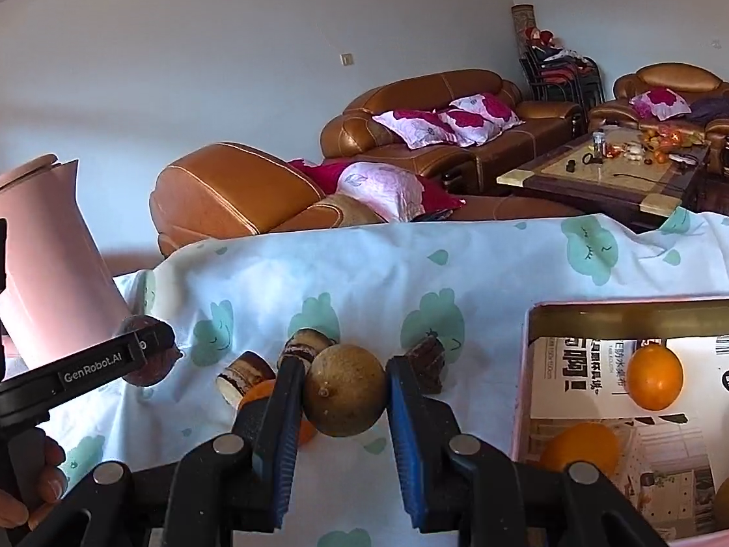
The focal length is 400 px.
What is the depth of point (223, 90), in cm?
222.9
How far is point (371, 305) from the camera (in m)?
0.289
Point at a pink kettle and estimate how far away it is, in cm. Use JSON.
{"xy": [60, 303], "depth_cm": 30.3}
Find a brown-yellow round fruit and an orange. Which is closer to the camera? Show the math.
Brown-yellow round fruit: at (345, 387), depth ≈ 10.7 cm
Orange: at (588, 441), depth ≈ 13.9 cm
Depths: 10.7 < 13.9
Closer: brown-yellow round fruit
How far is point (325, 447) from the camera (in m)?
0.218
